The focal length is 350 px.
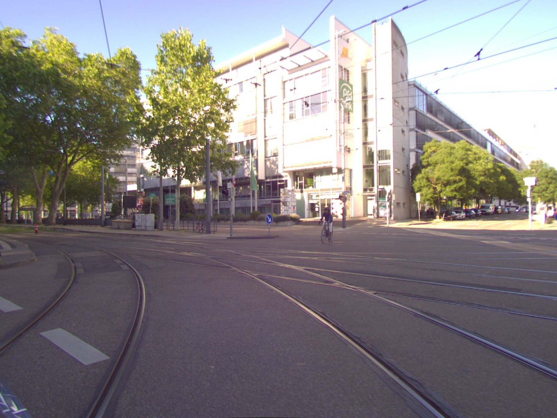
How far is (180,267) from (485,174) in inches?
2199

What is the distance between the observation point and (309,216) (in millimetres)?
49788

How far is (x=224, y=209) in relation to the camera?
60855 millimetres

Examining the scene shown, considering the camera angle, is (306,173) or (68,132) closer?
(68,132)

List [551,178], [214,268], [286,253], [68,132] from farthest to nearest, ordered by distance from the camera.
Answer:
[551,178] > [68,132] > [286,253] > [214,268]

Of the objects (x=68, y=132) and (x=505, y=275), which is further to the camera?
(x=68, y=132)

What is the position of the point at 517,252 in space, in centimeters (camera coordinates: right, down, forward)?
(985, 173, 1470)

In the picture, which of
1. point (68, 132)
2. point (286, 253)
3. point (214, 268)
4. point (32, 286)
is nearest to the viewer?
point (32, 286)

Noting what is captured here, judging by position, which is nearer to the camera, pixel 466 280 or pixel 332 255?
pixel 466 280

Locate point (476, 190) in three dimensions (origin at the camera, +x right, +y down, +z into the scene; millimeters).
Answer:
(30357, -2838, 54393)

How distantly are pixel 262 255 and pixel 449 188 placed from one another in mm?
42680

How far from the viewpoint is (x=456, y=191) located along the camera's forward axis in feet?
146

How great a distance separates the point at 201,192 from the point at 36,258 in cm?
5134

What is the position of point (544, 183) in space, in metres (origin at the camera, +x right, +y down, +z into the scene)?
(30.44, -2.87, 40.89)

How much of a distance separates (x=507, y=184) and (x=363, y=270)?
8019 centimetres

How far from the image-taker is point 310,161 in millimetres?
46596

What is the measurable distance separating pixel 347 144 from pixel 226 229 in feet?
62.8

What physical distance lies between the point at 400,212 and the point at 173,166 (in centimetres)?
3256

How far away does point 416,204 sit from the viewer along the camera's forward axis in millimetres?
54746

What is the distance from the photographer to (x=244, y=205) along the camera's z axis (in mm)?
56615

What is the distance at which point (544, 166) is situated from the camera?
42455mm

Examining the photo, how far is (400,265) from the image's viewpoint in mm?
11090

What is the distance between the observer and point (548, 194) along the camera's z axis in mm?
40991
